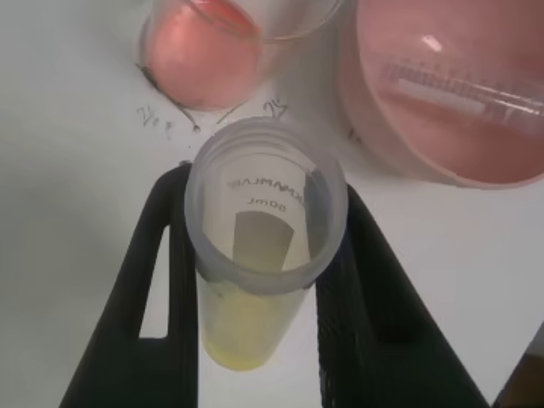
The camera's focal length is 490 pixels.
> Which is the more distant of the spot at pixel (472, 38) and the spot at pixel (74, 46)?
spot at pixel (472, 38)
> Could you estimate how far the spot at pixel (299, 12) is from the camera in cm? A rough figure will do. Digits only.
32
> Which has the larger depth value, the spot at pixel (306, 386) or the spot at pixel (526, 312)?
spot at pixel (526, 312)
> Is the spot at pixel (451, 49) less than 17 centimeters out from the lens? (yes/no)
no
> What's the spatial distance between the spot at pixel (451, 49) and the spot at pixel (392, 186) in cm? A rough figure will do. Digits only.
10
